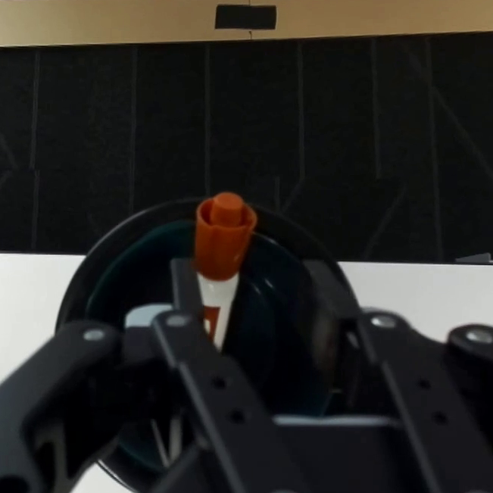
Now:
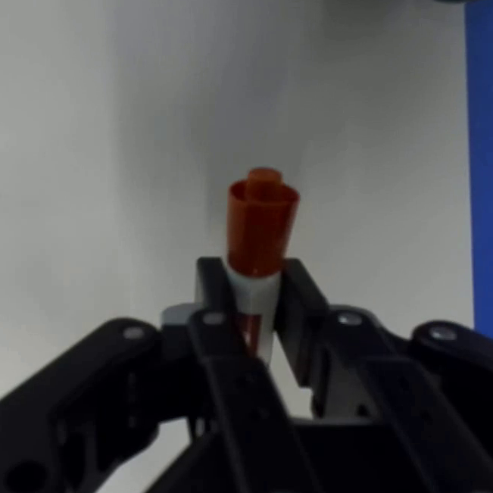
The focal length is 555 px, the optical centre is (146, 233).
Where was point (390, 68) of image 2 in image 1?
out of view
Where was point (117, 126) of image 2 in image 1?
out of view
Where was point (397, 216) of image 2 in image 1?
out of view
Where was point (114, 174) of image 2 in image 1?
out of view
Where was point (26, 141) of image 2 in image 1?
out of view
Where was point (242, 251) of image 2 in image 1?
moved
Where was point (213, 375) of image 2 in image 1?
on the gripper
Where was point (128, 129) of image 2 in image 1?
out of view
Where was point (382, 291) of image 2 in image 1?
out of view
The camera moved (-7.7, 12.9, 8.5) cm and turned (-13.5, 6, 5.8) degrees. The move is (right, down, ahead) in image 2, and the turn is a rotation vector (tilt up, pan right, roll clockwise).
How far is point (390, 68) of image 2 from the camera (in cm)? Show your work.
Same point in image 1: out of view, so can't triangulate
Depth by eye ≈ 20.6 cm
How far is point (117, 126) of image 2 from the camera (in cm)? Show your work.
Same point in image 1: out of view, so can't triangulate
Depth by eye ≈ 19.7 cm
